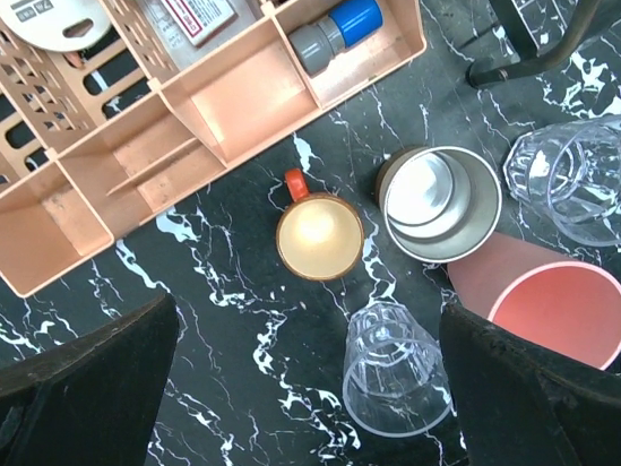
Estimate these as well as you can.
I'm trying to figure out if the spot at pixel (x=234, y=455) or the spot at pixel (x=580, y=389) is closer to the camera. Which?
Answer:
The spot at pixel (x=580, y=389)
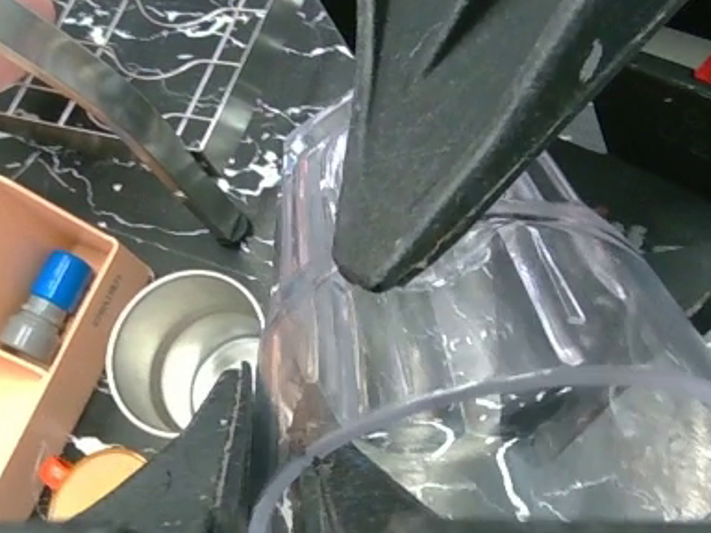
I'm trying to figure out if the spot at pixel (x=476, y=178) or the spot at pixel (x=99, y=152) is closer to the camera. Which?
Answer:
The spot at pixel (x=476, y=178)
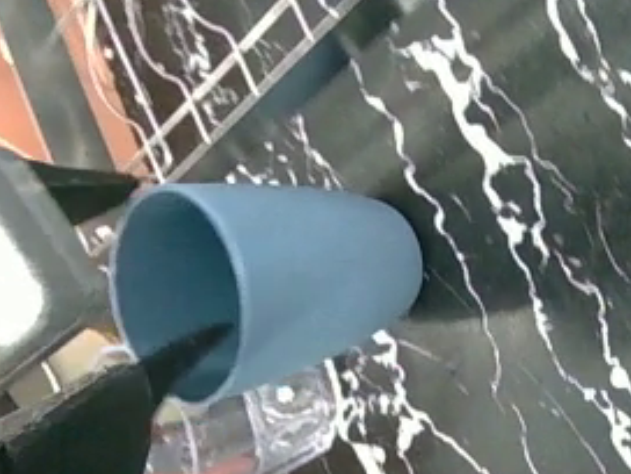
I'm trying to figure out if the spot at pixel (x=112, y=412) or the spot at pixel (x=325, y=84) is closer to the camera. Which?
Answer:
The spot at pixel (x=112, y=412)
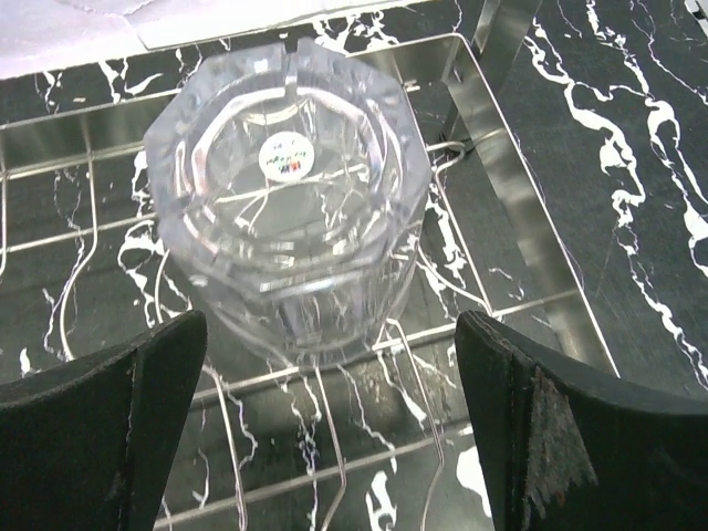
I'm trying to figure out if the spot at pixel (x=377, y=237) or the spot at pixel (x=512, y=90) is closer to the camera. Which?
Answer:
The spot at pixel (x=377, y=237)
